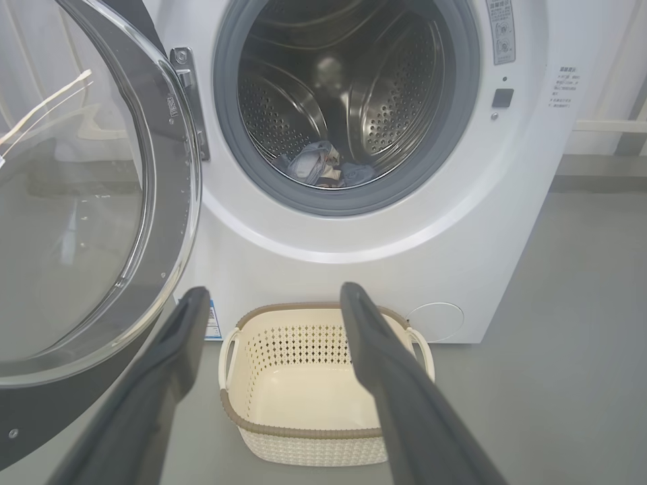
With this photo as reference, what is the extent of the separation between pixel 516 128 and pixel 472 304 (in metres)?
0.297

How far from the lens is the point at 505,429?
536 mm

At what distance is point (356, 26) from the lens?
2.002ft

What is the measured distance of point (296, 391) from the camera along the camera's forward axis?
590 millimetres

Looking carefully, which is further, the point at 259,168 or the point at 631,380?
the point at 631,380

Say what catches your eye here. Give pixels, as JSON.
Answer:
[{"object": "open door", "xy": [8, 201]}]

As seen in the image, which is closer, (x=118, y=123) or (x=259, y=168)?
(x=118, y=123)

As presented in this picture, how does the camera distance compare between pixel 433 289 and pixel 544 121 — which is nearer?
pixel 544 121

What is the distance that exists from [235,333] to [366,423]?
9.92 inches

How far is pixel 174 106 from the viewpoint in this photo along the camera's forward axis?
0.262 metres

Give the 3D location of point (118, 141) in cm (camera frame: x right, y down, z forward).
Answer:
(-18.9, -9.3, 28.2)

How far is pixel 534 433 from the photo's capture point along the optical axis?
0.531m

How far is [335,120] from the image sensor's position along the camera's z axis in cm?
73.3

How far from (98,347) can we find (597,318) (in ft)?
2.949

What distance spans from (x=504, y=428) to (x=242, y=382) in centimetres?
40.9

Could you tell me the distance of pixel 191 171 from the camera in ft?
0.953

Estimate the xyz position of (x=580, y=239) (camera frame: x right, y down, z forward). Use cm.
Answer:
(72.3, -0.9, 99.8)

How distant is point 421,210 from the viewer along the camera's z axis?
0.508 metres
